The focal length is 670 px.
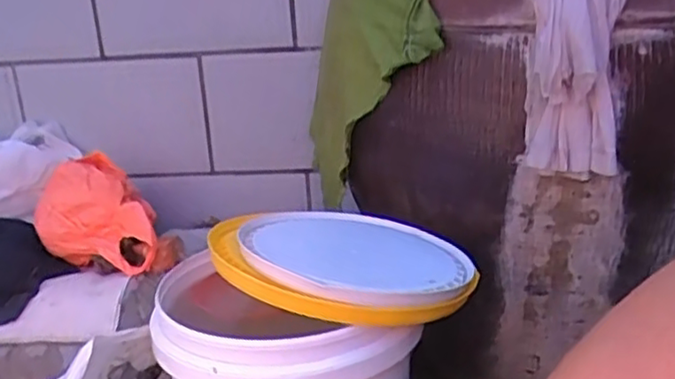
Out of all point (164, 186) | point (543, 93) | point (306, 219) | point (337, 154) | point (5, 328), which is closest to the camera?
point (543, 93)

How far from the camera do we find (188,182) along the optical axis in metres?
1.524

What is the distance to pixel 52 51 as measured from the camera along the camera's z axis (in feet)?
4.680

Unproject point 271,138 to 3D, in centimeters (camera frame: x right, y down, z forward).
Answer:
(-14.2, -11.0, 144.3)

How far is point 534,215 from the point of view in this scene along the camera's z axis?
79.9 cm

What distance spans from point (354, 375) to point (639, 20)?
470 millimetres

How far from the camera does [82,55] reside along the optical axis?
1.422 m

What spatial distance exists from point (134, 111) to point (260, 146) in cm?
29.2

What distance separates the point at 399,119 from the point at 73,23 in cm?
88.2

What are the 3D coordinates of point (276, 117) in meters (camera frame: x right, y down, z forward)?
(-0.129, -0.153, 1.420)

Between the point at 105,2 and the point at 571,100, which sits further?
the point at 105,2

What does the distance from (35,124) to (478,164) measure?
3.416 ft

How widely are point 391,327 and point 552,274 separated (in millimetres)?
284

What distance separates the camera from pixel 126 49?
4.583 feet

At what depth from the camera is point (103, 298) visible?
1143mm

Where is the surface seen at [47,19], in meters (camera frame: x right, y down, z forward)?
(-0.602, -0.354, 1.389)

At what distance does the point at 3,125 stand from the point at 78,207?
41.9cm

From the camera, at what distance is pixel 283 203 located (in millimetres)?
1499

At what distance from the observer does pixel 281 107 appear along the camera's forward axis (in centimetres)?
140.6

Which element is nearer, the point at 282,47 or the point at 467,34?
the point at 467,34

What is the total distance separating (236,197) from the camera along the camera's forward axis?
1.515 meters

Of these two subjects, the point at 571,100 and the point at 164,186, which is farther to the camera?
the point at 164,186

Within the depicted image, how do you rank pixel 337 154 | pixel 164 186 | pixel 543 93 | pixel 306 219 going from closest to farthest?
pixel 543 93, pixel 306 219, pixel 337 154, pixel 164 186
